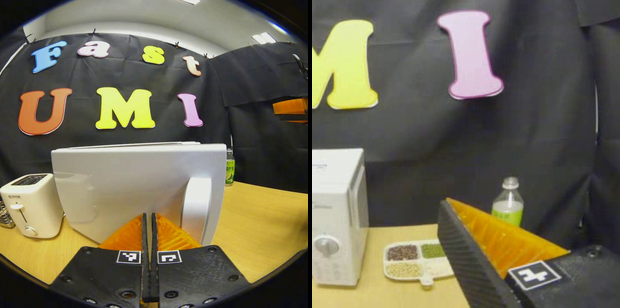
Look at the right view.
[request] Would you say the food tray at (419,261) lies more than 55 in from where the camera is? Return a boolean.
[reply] false
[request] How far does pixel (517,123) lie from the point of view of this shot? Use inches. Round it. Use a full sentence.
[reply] The distance between the lens and pixel (517,123) is 35 in.
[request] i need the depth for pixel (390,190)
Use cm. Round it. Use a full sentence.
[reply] Pixel (390,190) has a depth from the camera of 82 cm.
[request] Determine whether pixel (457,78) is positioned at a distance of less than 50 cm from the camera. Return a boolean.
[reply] false
